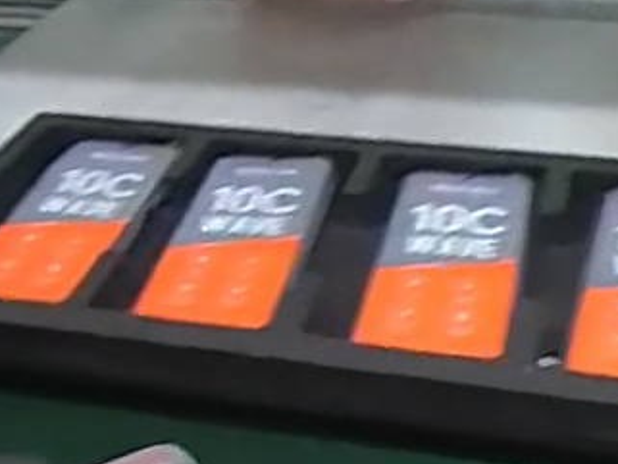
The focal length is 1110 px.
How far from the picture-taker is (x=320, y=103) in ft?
2.70

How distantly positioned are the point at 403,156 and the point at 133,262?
18.5 centimetres

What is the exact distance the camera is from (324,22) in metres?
0.96

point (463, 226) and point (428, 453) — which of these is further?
point (463, 226)

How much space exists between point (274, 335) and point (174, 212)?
141 mm

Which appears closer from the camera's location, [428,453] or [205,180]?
[428,453]

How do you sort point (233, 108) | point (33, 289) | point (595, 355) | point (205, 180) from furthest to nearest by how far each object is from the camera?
point (233, 108), point (205, 180), point (33, 289), point (595, 355)

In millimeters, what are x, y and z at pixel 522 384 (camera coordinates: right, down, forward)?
(97, 69, 499)

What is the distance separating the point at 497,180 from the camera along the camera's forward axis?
65.8 centimetres

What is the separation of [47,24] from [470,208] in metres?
0.51

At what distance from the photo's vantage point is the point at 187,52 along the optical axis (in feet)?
2.94

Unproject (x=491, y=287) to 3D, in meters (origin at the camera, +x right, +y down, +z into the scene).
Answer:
(0.095, 0.029, 0.570)

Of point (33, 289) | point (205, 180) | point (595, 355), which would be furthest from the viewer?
point (205, 180)

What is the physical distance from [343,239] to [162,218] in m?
0.11

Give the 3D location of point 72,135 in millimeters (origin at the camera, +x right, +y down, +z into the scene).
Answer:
(-156, -63, 740)

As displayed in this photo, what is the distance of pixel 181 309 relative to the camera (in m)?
0.58

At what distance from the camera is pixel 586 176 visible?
65.5 cm

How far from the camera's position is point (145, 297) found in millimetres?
582

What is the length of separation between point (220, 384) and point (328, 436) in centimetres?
6.0

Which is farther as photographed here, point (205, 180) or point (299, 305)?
point (205, 180)

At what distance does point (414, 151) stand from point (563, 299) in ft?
0.54

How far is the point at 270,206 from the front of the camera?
0.66 meters

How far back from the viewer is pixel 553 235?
61.2cm
